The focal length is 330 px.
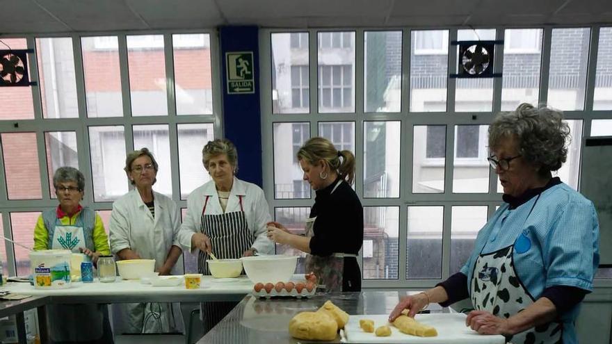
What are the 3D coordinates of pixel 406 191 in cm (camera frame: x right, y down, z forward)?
(97, 19, 324)

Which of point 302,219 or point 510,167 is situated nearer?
point 510,167

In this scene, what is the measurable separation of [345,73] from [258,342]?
271 cm

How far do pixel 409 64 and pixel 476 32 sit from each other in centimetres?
68

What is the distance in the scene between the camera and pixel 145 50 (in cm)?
321

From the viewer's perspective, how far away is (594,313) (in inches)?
122

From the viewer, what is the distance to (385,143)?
326 centimetres

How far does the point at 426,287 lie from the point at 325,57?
2460 millimetres

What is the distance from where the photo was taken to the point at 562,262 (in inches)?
36.0

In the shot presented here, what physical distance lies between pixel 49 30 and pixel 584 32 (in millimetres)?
4977

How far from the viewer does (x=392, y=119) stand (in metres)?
3.19

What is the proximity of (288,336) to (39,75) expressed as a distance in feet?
12.0

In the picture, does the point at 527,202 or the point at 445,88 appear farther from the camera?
the point at 445,88

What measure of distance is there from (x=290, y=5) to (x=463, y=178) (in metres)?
2.26

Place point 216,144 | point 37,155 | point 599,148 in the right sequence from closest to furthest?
point 216,144 < point 599,148 < point 37,155

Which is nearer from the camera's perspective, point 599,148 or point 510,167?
point 510,167

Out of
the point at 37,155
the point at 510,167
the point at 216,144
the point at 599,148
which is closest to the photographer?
the point at 510,167

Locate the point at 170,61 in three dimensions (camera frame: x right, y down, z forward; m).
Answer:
(-1.30, -1.06, 3.21)

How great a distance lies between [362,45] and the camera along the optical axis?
124 inches

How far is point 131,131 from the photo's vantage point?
3283 mm

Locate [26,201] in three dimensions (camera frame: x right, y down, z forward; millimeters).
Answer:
(-2762, 295, 3303)

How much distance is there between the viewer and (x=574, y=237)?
927 mm

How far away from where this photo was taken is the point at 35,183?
3330mm
